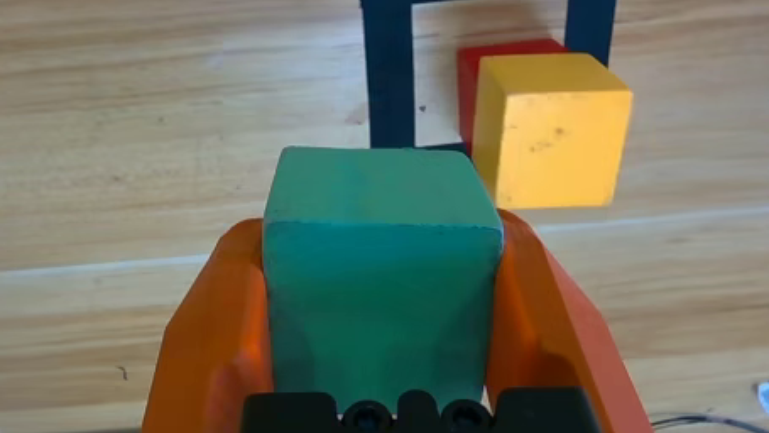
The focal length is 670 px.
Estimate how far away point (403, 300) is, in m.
0.122
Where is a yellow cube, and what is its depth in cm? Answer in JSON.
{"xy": [551, 115], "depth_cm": 20.3}
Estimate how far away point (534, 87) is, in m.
0.204
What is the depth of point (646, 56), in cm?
27.6
